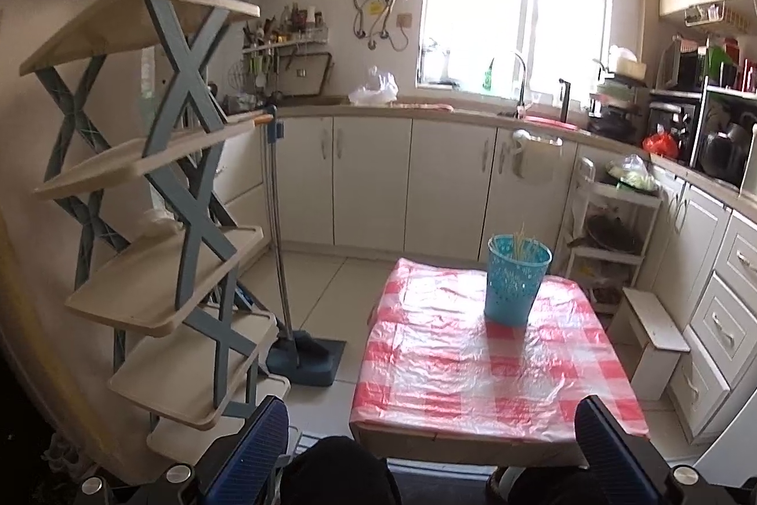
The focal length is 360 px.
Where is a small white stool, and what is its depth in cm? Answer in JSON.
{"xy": [658, 339], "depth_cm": 100.7}
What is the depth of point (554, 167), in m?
1.331
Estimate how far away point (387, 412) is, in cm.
51.2
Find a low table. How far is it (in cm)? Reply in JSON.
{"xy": [432, 386], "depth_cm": 57.2}
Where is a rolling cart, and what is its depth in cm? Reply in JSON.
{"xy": [612, 235], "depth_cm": 142.2}
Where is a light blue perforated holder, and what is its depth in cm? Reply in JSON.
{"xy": [517, 280], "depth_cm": 67.6}
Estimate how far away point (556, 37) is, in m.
1.562
